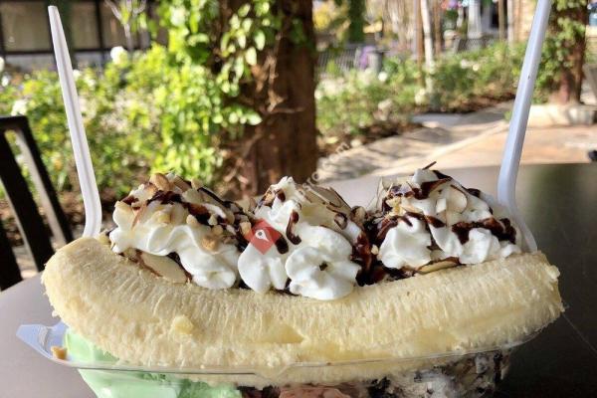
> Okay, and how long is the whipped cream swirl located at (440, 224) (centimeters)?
5.4cm.
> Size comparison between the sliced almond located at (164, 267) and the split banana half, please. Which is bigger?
The split banana half.
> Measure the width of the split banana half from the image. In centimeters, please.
2.9cm.
